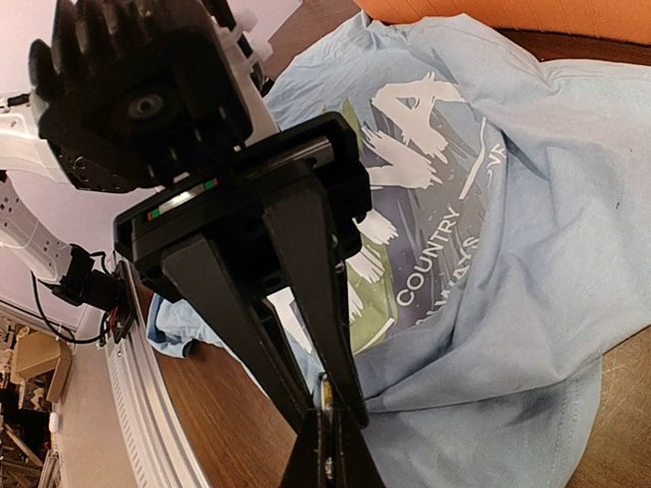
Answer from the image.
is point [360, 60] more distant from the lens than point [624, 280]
yes
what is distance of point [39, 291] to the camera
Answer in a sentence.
I'd estimate 58.8 cm.
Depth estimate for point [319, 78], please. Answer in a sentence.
It's roughly 40.4 cm from the lens.
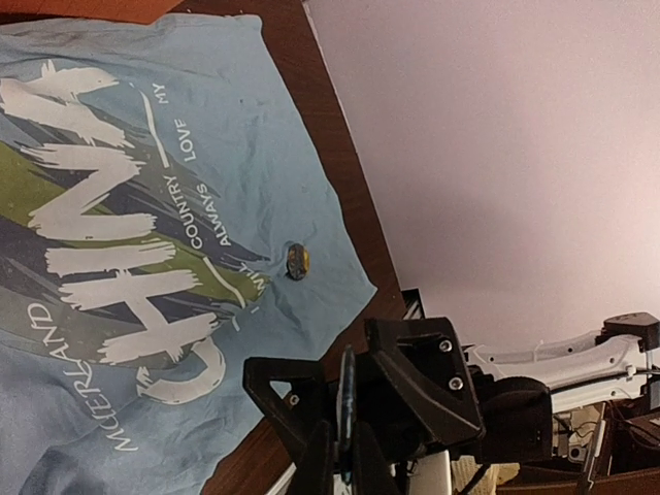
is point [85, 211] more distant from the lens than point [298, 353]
no
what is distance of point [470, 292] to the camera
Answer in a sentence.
I'd estimate 66.9 cm.
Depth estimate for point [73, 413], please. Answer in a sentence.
It's roughly 16.3 cm from the lens.
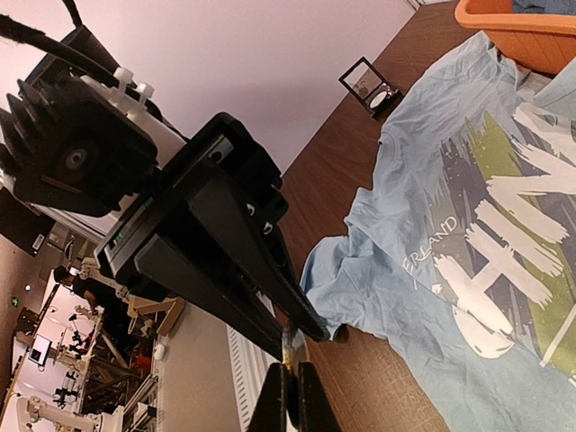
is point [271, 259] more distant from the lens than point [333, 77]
no
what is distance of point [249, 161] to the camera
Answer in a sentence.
I'd estimate 16.5 cm.
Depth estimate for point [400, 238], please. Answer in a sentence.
It's roughly 29.2 cm from the lens.
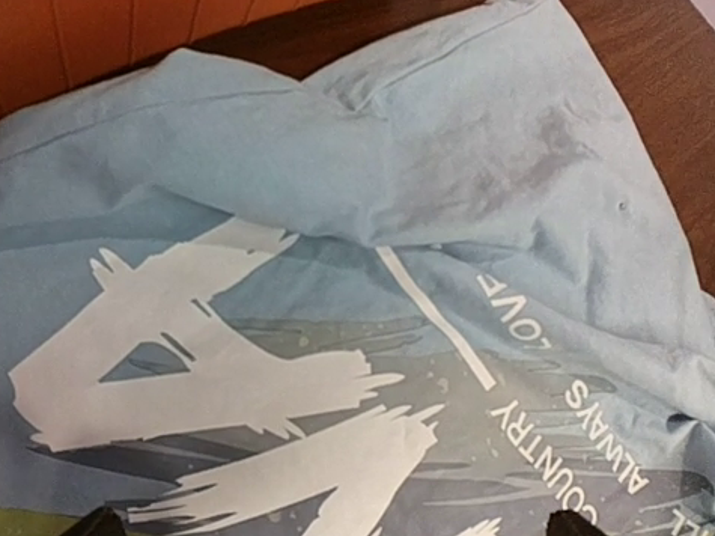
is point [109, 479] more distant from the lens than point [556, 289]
no
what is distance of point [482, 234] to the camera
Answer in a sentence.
I'd estimate 18.1 cm.
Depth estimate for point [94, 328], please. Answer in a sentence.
It's roughly 14.6 cm from the lens.
